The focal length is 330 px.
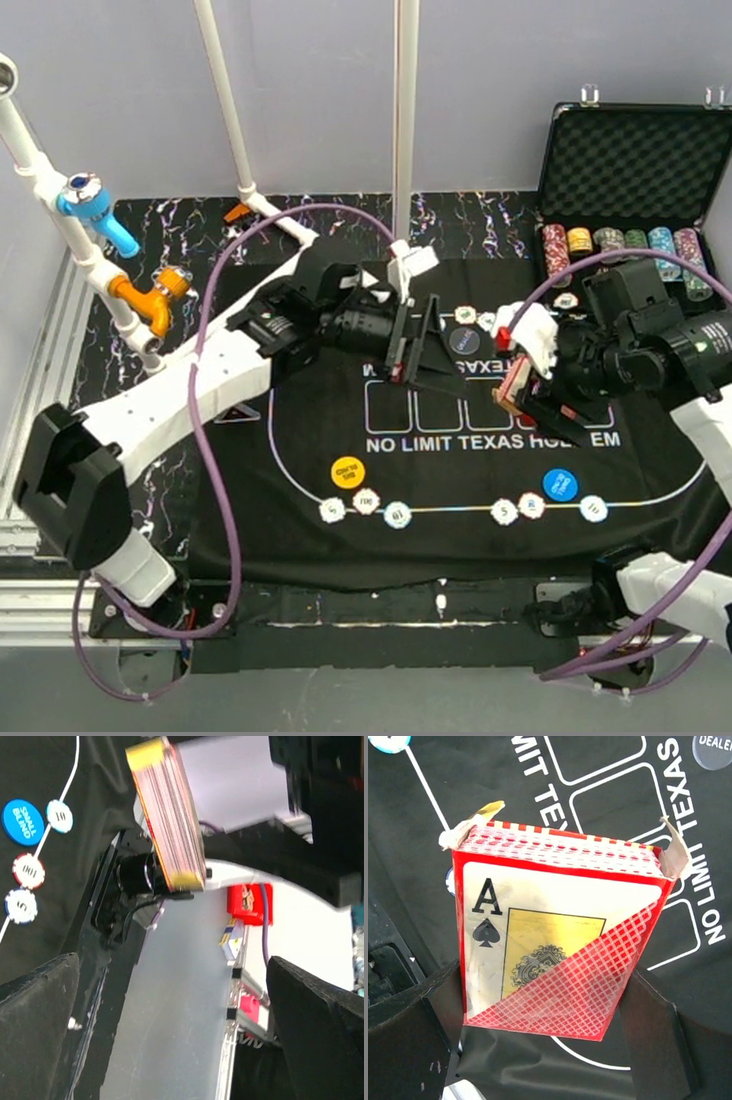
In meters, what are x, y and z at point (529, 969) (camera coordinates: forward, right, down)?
(0.118, -0.007, 0.018)

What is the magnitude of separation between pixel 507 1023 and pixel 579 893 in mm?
71

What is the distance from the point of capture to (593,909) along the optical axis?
10.2cm

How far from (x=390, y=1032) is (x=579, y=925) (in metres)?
0.061

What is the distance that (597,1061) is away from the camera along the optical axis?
1.446 ft

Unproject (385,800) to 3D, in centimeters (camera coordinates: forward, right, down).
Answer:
(31.8, -16.0, -11.4)

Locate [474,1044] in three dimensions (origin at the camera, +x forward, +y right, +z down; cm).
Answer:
(10.5, -2.4, 4.1)

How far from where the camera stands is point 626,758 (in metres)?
0.334

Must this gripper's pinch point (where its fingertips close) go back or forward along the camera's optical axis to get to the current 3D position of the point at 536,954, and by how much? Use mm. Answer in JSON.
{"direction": "back", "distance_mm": 35}

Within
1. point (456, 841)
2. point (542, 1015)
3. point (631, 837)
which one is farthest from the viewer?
point (631, 837)

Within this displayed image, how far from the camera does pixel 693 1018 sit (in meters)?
0.076

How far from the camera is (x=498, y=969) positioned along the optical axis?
0.388 ft

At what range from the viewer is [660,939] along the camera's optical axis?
0.399m

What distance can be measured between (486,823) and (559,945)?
46mm

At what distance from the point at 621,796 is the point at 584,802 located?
0.040m

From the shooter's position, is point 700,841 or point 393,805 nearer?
point 393,805

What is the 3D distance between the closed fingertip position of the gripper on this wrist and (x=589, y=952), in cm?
4.0

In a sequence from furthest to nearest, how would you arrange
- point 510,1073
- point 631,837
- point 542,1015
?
point 510,1073 → point 631,837 → point 542,1015

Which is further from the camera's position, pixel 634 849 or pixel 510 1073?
pixel 510 1073

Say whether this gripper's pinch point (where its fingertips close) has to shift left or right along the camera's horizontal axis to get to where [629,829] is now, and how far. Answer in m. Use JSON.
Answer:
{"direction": "right", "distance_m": 0.088}

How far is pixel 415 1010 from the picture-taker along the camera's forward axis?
0.090 meters

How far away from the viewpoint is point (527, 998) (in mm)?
129

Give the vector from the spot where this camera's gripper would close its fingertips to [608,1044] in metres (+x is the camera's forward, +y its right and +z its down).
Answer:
(-0.050, 0.020, 0.018)

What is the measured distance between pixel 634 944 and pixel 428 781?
0.290 metres

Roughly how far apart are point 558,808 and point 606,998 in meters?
0.277

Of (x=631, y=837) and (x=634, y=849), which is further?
(x=631, y=837)

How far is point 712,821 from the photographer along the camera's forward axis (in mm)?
364
